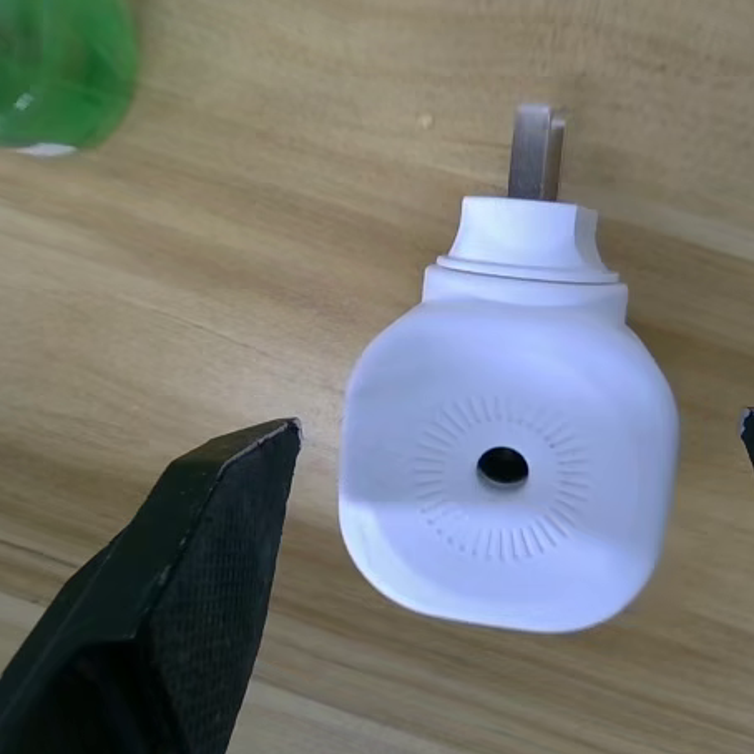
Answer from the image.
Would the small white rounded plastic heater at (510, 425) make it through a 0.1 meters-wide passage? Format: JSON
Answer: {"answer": true}
